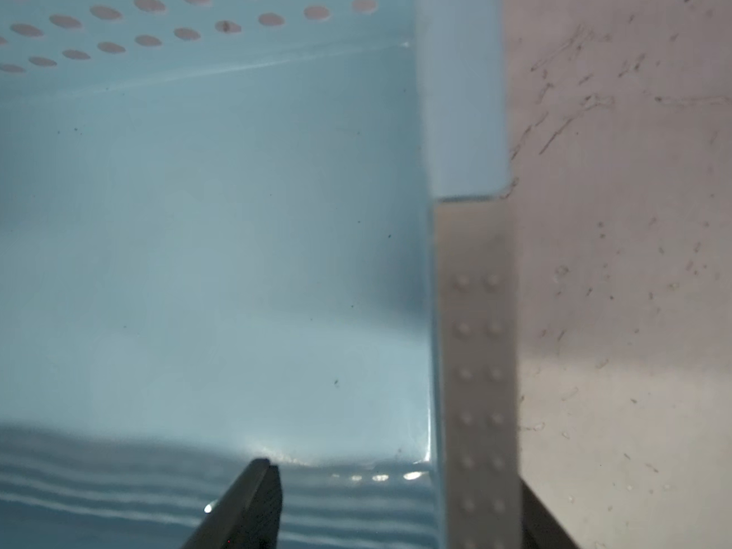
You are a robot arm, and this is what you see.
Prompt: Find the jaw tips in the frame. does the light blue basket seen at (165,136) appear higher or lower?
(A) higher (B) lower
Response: A

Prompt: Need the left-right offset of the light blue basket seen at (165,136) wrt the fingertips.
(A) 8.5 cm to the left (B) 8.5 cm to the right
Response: A

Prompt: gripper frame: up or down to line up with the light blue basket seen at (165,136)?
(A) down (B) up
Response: B

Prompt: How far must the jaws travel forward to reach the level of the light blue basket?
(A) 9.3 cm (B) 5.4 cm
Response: A

